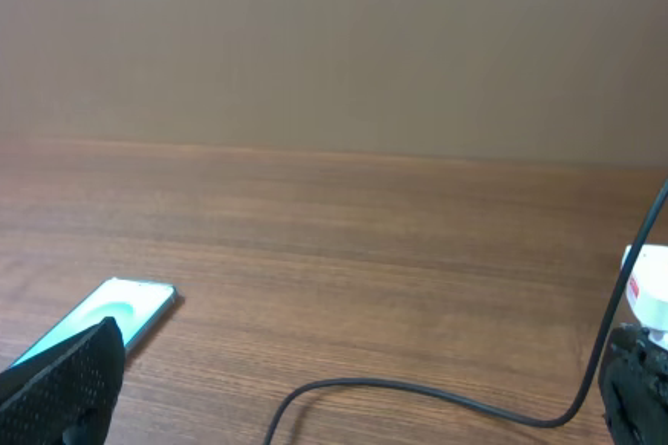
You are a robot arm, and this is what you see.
Would moving the gripper 40 cm in its pointing direction leave it still before the phone? -> no
Is it a move to the right to line the TCP up with the phone? -> no
